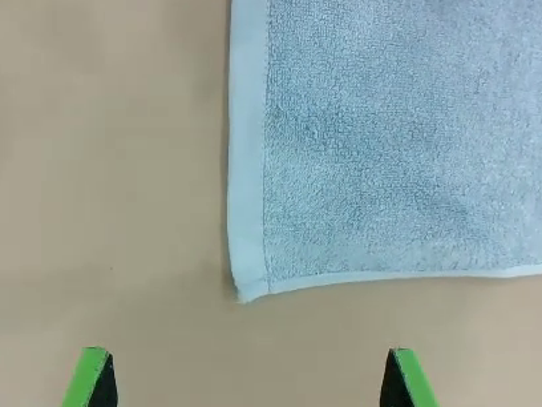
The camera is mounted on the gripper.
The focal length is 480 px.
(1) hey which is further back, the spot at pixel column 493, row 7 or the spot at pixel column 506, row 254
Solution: The spot at pixel column 506, row 254.
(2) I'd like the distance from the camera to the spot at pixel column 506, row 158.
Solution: About 273 millimetres.
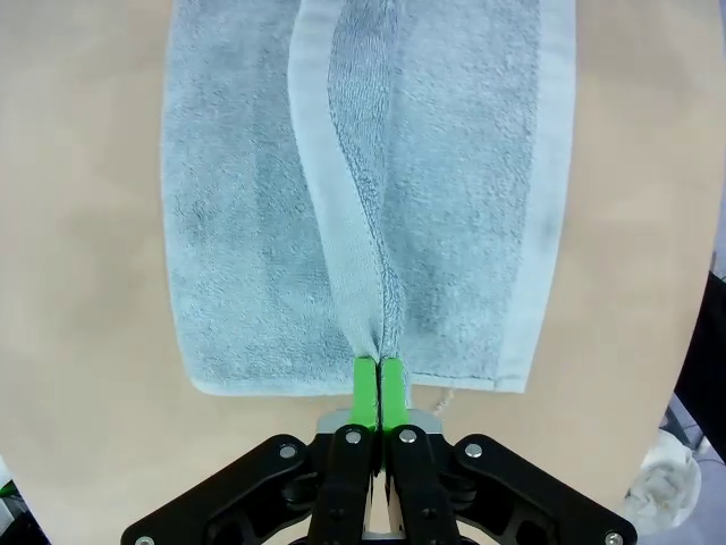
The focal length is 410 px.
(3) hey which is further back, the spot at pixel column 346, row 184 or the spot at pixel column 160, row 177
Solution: The spot at pixel column 160, row 177.
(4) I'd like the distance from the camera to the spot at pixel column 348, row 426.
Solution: About 109 millimetres.
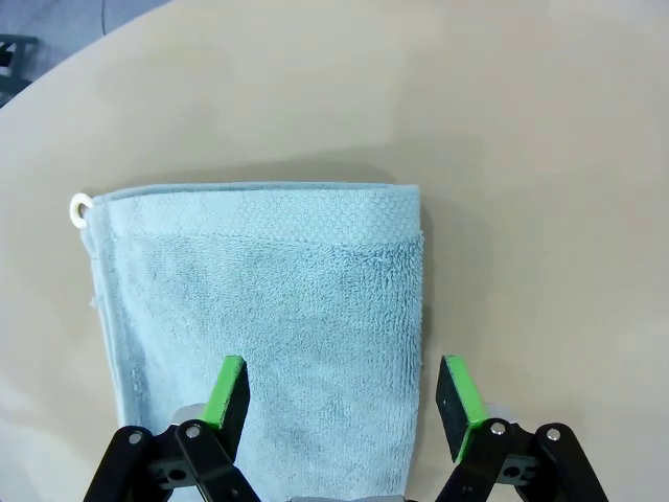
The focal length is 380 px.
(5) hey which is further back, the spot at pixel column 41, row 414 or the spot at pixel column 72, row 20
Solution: The spot at pixel column 72, row 20.
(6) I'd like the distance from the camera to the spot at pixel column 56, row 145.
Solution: About 192 millimetres.
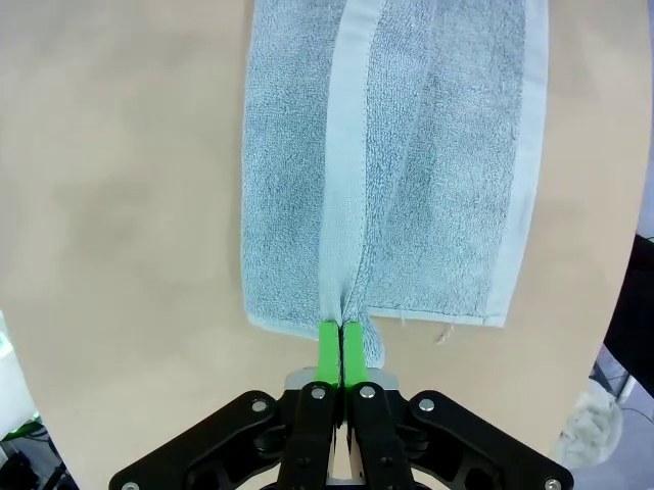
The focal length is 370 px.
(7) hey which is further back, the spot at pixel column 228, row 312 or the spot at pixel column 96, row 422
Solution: The spot at pixel column 96, row 422.
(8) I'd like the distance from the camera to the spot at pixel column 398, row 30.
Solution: About 194 millimetres.
